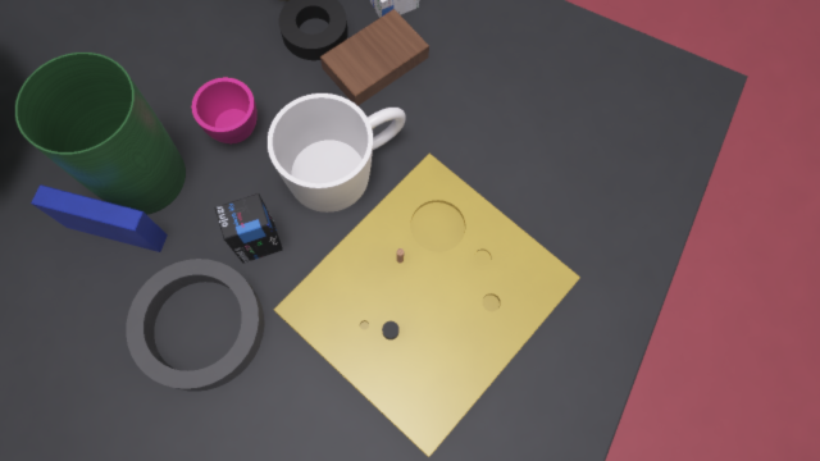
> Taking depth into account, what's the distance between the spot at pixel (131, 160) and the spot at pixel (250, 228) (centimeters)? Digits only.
9.8
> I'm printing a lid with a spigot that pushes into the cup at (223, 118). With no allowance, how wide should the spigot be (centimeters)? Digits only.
4.5
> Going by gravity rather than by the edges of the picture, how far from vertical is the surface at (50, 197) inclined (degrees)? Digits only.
90
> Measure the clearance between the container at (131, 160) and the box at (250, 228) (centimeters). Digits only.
6.1
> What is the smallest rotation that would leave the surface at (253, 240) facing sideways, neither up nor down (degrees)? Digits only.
0
